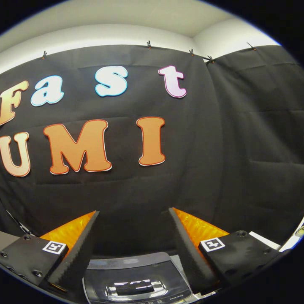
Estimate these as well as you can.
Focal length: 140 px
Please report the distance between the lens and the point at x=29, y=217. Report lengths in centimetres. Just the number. 65.1
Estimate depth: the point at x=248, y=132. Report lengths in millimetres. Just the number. 837
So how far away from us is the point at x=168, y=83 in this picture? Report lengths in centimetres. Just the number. 86.8
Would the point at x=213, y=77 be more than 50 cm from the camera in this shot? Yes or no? Yes.
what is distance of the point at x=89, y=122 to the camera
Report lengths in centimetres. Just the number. 72.3
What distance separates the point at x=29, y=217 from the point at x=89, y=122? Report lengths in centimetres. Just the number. 102.2
